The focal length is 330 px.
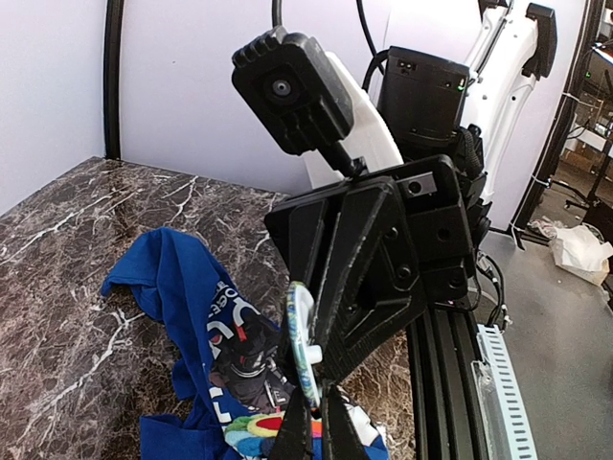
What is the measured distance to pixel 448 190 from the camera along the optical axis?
0.462 feet

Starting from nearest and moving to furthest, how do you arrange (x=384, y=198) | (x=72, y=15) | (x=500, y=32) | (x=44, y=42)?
(x=384, y=198), (x=500, y=32), (x=44, y=42), (x=72, y=15)

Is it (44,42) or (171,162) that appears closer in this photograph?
(44,42)

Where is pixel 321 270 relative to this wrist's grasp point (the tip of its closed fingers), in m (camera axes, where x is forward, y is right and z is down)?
(0.031, 0.005, -0.038)

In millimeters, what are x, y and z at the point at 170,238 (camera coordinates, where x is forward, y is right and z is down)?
(351, -148, 11)

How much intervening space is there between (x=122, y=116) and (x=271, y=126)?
0.739 meters

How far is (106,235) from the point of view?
0.452 metres

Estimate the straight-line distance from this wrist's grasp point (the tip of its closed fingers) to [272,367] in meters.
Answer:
0.197

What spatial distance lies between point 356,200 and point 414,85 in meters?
0.103

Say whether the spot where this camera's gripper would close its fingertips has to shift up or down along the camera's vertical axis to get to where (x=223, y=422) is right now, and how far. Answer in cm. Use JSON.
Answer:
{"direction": "down", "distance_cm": 9.1}

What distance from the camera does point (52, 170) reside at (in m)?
0.552

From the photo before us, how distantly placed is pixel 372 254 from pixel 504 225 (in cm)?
72.1

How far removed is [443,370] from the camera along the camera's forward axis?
13.75 inches

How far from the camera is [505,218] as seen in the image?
0.673 m

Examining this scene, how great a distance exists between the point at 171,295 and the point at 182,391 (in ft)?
0.354

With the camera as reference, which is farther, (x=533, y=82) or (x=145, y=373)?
(x=533, y=82)

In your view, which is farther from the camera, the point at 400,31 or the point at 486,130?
the point at 400,31

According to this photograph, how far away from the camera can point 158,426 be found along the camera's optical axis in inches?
8.34

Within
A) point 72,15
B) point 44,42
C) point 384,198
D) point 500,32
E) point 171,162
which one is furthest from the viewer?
point 171,162

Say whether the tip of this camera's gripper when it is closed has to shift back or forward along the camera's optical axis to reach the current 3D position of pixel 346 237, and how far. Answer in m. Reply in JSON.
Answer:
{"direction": "forward", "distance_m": 0.032}

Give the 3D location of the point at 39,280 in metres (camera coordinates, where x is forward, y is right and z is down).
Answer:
(0.342, -0.352, 0.070)

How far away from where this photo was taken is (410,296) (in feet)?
0.461

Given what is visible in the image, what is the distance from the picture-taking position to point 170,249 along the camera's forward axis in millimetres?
349

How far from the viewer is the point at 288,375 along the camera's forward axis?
0.332 feet

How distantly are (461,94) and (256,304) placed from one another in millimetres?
323

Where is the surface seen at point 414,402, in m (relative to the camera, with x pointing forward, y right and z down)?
(0.323, 0.128, 0.198)

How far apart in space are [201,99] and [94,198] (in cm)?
30.3
